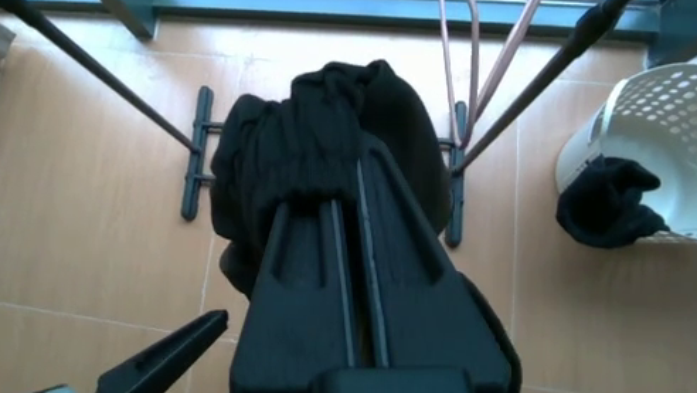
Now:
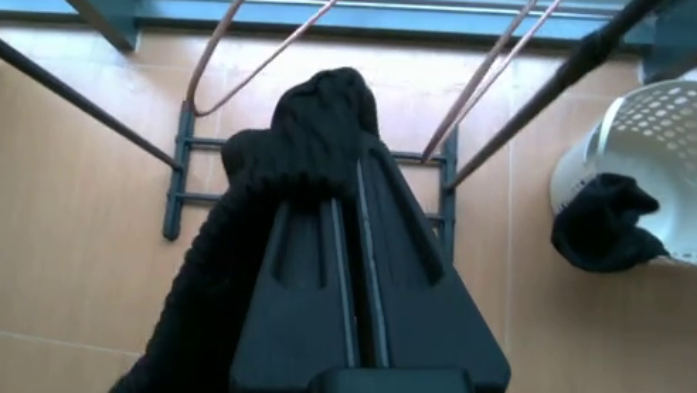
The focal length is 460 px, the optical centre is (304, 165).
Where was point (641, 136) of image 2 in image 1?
[644, 121]
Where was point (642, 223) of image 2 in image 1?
[645, 201]
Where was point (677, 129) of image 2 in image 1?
[680, 113]
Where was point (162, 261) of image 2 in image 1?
[180, 240]
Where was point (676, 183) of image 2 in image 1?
[679, 167]
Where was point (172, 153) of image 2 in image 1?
[190, 137]
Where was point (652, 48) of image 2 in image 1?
[657, 36]
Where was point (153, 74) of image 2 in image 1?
[171, 61]
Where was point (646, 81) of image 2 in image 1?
[650, 67]
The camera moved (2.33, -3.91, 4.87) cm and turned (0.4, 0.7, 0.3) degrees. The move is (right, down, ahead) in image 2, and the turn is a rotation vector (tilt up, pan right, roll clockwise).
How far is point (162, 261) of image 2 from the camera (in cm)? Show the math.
In image 1: (180, 240)
Lens distortion: small
Corrected for the turn = (180, 240) rotated by (-0.4, -0.7, -0.3) degrees = (174, 244)
Disparity in y = 244 - 261 = -17 px
Pixels from centre = 244 - 165 = 79 px
Depth = (focal length * move down - pixels from centre * move ahead) / disparity = (460 * (-3.91) - 79 * 4.87) / (-17) = (-1798.6 - 384.73) / (-17) = -2183.33 / (-17) = 128.4 cm
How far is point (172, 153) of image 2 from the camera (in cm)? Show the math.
In image 1: (190, 137)
Lens distortion: small
Corrected for the turn = (190, 137) rotated by (-0.4, -0.7, -0.3) degrees = (184, 141)
Disparity in x = 184 - 172 = 12 px
Pixels from centre = 184 - 304 = -120 px
Depth = (focal length * move right - pixels from centre * move ahead) / disparity = (460 * 2.33 - (-120) * 4.87) / 12 = (1071.8 - (-584.4)) / 12 = 1656.2 / 12 = 138.0 cm
